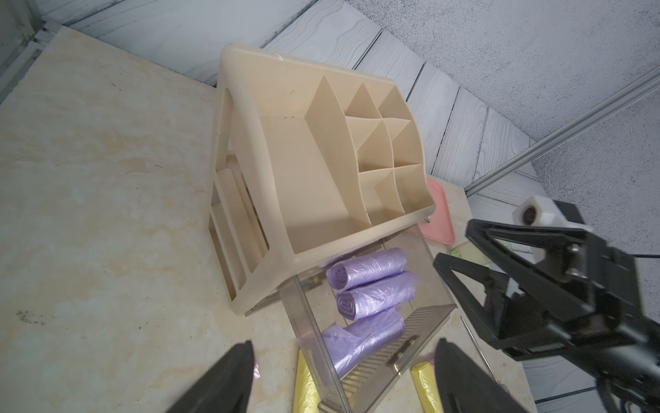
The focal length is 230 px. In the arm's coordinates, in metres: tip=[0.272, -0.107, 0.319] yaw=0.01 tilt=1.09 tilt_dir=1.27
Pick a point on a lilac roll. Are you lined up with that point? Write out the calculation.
Lilac roll: at (354, 343)
Spot straight below the gripper: (226, 360)
Error right in the image ≈ 0.085 m
Error up in the image ≈ 0.012 m
Image right, in the arm's axes = (cos(yaw), sin(yaw)) = (cos(0.01), sin(0.01)) = (1.000, 0.010)
Image up, in the arm's axes = (-sin(yaw), cos(yaw)) = (-0.010, 1.000)
Move = error right × image right + error up × image up = 0.085 × (1.000, 0.010) + 0.012 × (-0.010, 1.000) = (0.085, 0.013) m
New position = tip + move = (0.272, -0.107) + (0.085, 0.013) = (0.357, -0.094) m
Distance to move = √(0.085² + 0.013²) = 0.086 m
Lined up (within 0.02 m)? 0.086 ≥ 0.02, so no
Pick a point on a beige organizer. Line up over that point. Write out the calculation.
Beige organizer: at (319, 181)
Spot straight below the gripper: (226, 360)
Error right in the image ≈ 0.022 m
Error up in the image ≈ 0.145 m
Image right, in the arm's axes = (cos(yaw), sin(yaw)) = (cos(0.01), sin(0.01)) = (1.000, 0.010)
Image up, in the arm's axes = (-sin(yaw), cos(yaw)) = (-0.010, 1.000)
Move = error right × image right + error up × image up = 0.022 × (1.000, 0.010) + 0.145 × (-0.010, 1.000) = (0.021, 0.145) m
New position = tip + move = (0.272, -0.107) + (0.021, 0.145) = (0.293, 0.038) m
Distance to move = √(0.021² + 0.145²) = 0.147 m
Lined up before the move (within 0.02 m)? 0.147 ≥ 0.02, so no
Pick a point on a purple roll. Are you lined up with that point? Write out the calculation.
Purple roll: at (361, 270)
Spot straight below the gripper: (226, 360)
Error right in the image ≈ 0.082 m
Error up in the image ≈ 0.073 m
Image right, in the arm's axes = (cos(yaw), sin(yaw)) = (cos(0.01), sin(0.01)) = (1.000, 0.010)
Image up, in the arm's axes = (-sin(yaw), cos(yaw)) = (-0.010, 1.000)
Move = error right × image right + error up × image up = 0.082 × (1.000, 0.010) + 0.073 × (-0.010, 1.000) = (0.081, 0.074) m
New position = tip + move = (0.272, -0.107) + (0.081, 0.074) = (0.353, -0.033) m
Distance to move = √(0.081² + 0.074²) = 0.110 m
Lined up (within 0.02 m)? 0.110 ≥ 0.02, so no
